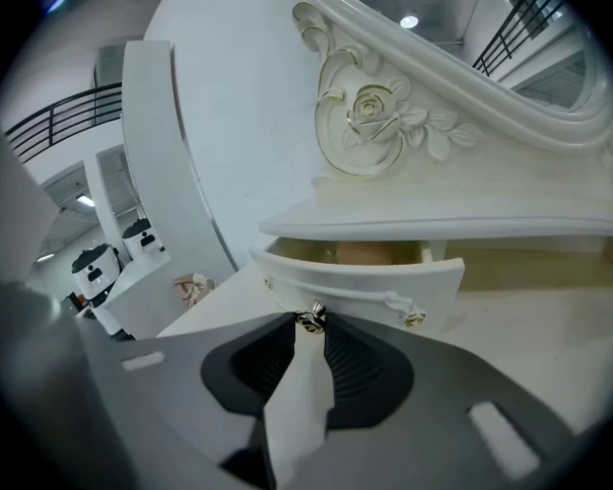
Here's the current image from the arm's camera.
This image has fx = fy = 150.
[request] Between pixel (216,165) and pixel (215,214), how far is it?
(A) 17.6 cm
(B) 11.8 cm
(C) 26.2 cm
(D) 39.0 cm
[reply] C
[request] Could you work out the distance between pixel (229,247) and pixel (250,213)?
(A) 9.5 cm
(B) 22.3 cm
(C) 34.1 cm
(D) 14.6 cm
[reply] C
[request] How far off is pixel (250,213) from whoever took this picture?
(A) 85.5 cm
(B) 51.8 cm
(C) 31.4 cm
[reply] B
[request] Pixel (364,168): more than 40 cm from the lens or not?
(A) No
(B) Yes
[reply] A
[request] Range to pixel (215,214)?
(A) 132.1 cm
(B) 69.1 cm
[reply] B
[request] whats closer to the camera pixel (229,247) or pixel (216,165)
(A) pixel (216,165)
(B) pixel (229,247)
[reply] A
[request] How far is pixel (242,189) from me, looking through this camera?
(A) 22.3 cm
(B) 32.7 cm
(C) 48.0 cm
(D) 70.5 cm
[reply] C
[request] Tell me the distance from the camera to pixel (179,190).
(A) 57.6 cm
(B) 14.2 cm
(C) 28.6 cm
[reply] A
